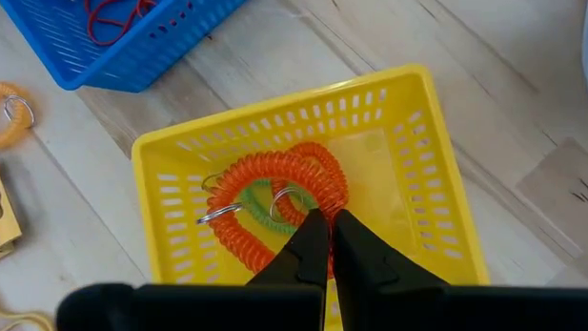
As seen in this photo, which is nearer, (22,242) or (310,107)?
(310,107)

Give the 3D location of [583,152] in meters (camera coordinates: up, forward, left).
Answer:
(0.008, 0.181, -0.174)

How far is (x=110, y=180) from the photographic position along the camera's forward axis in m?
0.224

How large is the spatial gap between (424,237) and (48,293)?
262mm

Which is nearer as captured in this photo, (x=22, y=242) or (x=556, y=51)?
(x=556, y=51)

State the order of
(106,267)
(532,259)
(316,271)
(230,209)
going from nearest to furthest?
(316,271), (230,209), (532,259), (106,267)

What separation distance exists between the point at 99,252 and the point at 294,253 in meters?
0.208

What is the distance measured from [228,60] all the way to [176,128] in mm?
84

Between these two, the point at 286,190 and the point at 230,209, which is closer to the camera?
the point at 230,209

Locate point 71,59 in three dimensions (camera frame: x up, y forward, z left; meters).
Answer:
(0.064, 0.190, 0.135)

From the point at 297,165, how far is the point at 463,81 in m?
0.145

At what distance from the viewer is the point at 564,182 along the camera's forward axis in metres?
0.181

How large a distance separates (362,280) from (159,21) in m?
0.174

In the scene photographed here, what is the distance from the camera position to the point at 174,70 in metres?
0.225

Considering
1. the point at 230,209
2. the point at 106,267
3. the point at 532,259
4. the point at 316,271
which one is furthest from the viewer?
the point at 106,267

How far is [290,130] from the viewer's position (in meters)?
0.179

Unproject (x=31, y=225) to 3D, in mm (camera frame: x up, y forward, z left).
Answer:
(-45, 230, 195)

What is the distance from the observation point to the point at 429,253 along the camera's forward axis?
17.4 centimetres

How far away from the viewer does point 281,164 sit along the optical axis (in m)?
0.115

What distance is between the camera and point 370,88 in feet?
0.495

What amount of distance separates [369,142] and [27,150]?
0.836 feet

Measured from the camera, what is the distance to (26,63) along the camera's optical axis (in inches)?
9.63

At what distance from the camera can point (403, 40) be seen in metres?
0.203
